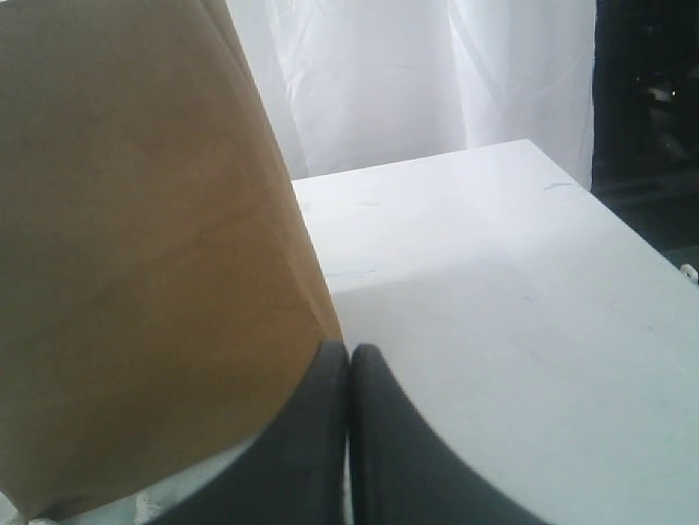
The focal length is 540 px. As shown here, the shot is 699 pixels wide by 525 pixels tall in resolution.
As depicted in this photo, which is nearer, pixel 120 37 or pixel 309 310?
pixel 120 37

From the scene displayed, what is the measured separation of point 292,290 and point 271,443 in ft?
0.724

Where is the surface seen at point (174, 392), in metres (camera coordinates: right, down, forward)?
(-0.098, 0.086, 0.306)

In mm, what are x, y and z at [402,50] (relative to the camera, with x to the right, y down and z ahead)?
(74, -258, 740)

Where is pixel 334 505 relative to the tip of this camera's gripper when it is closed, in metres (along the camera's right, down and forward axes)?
(-0.001, -0.001, -0.058)

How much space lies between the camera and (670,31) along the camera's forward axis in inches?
58.71

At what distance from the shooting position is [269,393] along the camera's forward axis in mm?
331

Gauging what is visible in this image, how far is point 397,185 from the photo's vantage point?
2.231ft

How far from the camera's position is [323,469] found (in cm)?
7.0

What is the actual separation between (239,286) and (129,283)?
0.177 feet

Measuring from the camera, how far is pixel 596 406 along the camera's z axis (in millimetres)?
335

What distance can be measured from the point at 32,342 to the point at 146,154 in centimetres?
10.9

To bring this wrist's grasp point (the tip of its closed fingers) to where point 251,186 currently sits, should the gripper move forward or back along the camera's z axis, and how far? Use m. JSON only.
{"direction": "forward", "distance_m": 0.146}

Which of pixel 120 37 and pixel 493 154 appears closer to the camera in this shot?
pixel 120 37

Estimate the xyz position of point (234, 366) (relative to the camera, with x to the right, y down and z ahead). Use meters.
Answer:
(-0.066, 0.074, 0.314)

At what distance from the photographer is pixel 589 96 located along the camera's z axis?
77.9cm

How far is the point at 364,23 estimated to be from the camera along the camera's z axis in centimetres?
72.3

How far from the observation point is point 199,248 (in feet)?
0.877

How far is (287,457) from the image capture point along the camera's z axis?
0.072 meters

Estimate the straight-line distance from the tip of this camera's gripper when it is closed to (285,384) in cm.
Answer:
22.1

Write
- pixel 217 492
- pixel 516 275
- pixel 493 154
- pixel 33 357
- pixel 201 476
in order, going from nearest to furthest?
pixel 217 492 → pixel 33 357 → pixel 201 476 → pixel 516 275 → pixel 493 154

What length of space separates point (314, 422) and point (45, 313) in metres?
0.220

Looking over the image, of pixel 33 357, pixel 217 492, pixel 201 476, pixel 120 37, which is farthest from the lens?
pixel 201 476

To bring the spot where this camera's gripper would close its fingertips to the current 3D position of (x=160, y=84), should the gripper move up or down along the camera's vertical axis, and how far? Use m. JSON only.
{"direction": "up", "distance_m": 0.097}

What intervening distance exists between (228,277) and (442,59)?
572mm

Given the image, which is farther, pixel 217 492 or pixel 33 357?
pixel 33 357

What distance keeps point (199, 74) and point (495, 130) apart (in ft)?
2.103
